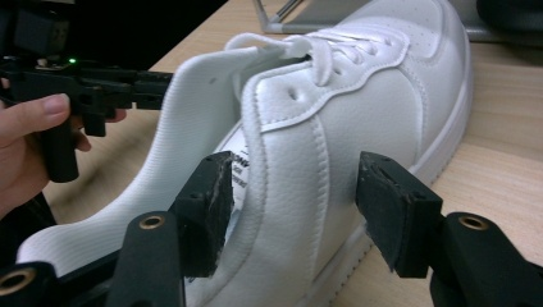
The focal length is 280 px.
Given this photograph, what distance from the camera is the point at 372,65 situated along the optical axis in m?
0.126

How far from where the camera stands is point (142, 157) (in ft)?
0.970

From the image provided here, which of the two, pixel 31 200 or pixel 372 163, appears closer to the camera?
pixel 372 163

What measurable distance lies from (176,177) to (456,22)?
186 mm

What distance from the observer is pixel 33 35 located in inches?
8.10

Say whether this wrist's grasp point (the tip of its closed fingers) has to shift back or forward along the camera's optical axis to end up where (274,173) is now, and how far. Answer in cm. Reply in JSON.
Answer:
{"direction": "back", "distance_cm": 2.4}

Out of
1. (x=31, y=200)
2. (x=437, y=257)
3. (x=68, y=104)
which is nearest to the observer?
(x=437, y=257)

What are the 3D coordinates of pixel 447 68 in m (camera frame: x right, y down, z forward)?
(0.094, -0.046, 0.147)

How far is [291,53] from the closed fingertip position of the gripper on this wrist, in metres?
0.053

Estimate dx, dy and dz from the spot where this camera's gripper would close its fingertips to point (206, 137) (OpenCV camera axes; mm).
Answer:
(-40, -16, 22)

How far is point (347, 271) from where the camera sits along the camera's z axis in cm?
13.9

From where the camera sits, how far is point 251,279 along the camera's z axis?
90 mm

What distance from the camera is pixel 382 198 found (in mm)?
79

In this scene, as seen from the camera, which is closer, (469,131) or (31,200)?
(469,131)

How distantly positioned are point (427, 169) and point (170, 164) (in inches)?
5.12

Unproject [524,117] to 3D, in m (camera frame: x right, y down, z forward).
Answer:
(0.151, -0.022, 0.164)

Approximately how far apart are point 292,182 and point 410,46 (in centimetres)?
11.0

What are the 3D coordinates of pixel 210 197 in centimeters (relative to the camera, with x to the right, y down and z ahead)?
(-1.6, 1.1, 7.2)

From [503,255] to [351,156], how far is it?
4.6cm

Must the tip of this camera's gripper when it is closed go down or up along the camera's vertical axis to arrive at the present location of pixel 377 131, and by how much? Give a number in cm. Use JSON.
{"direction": "up", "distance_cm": 1.8}

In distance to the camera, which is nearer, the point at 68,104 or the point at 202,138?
the point at 202,138

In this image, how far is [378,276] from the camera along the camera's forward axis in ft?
0.464

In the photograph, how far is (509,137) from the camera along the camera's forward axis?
160mm

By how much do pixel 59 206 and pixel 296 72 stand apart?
317 millimetres

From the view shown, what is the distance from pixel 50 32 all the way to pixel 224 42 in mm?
220

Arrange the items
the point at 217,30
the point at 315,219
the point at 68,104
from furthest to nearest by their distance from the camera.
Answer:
1. the point at 217,30
2. the point at 68,104
3. the point at 315,219

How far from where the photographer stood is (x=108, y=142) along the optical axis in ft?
1.130
